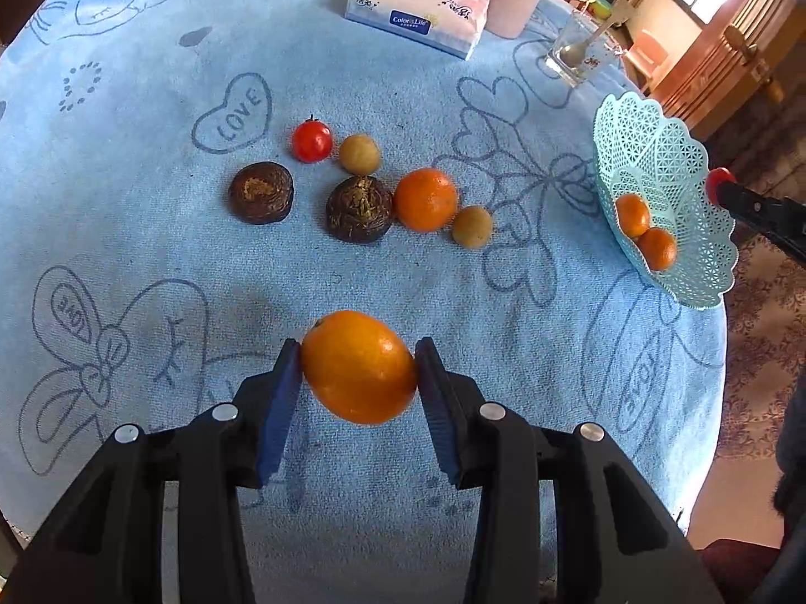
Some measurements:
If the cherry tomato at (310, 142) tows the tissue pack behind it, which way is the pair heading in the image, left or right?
Left.
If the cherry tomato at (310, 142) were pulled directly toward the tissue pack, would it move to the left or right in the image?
Right.
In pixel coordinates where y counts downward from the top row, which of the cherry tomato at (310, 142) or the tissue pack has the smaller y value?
The tissue pack.
